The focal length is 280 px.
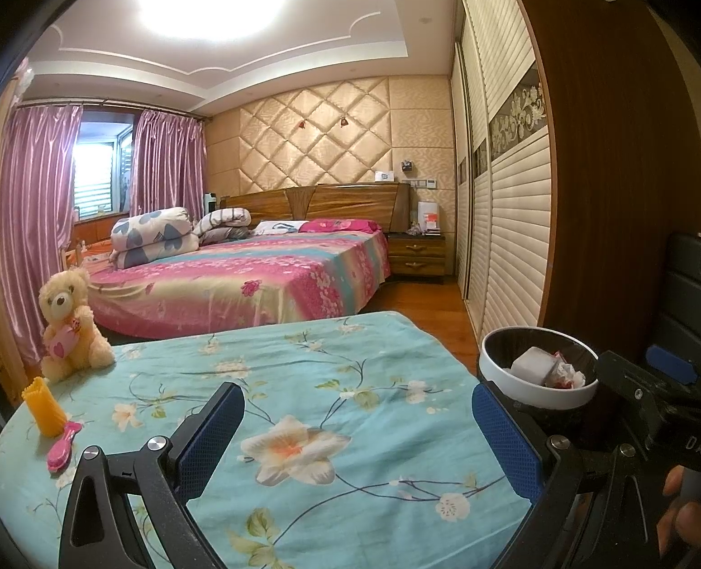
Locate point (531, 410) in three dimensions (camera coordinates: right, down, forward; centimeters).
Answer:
(20.7, 14.0, 25.9)

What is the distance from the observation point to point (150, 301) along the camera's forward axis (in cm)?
91.4

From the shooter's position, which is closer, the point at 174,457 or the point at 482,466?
the point at 174,457

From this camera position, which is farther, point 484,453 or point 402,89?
point 402,89

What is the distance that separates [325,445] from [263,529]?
0.342 feet

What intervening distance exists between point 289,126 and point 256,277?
8.275ft

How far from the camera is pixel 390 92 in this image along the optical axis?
2464mm

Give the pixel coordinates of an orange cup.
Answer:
[44, 408]

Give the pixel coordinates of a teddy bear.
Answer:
(69, 324)

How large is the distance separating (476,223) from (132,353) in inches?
67.28

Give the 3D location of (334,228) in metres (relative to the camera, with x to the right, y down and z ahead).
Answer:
(-0.119, -0.422, 2.162)

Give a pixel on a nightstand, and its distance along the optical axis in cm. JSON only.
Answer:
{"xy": [417, 259], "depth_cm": 229.6}

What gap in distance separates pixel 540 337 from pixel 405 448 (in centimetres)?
31.9

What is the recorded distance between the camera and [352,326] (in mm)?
502

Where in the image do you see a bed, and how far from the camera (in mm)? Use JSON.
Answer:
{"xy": [245, 284], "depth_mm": 827}

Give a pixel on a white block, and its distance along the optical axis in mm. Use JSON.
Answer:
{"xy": [531, 367], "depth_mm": 295}

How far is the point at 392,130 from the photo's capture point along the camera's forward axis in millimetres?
2531

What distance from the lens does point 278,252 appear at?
1.28 m

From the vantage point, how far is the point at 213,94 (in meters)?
2.46

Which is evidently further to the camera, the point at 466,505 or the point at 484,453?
the point at 484,453

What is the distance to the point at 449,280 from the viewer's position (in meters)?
2.34

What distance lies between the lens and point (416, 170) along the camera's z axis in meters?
2.54

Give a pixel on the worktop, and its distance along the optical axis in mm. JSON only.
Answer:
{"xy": [354, 356], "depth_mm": 402}
